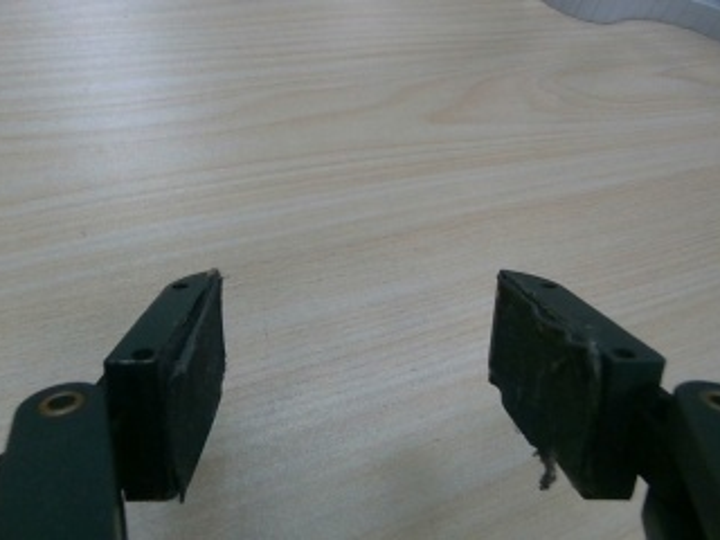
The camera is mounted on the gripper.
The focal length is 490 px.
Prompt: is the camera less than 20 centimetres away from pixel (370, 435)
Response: Yes

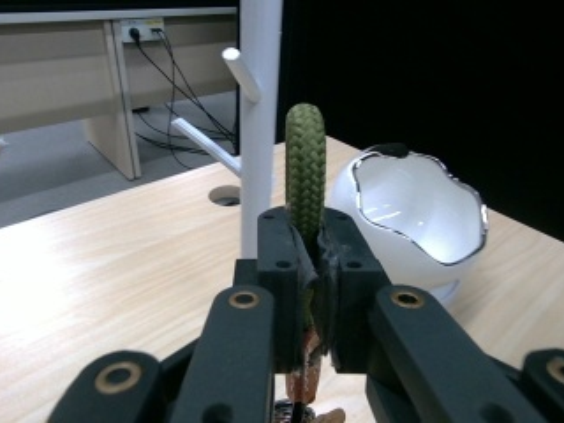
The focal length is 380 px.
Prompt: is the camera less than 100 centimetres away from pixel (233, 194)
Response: Yes

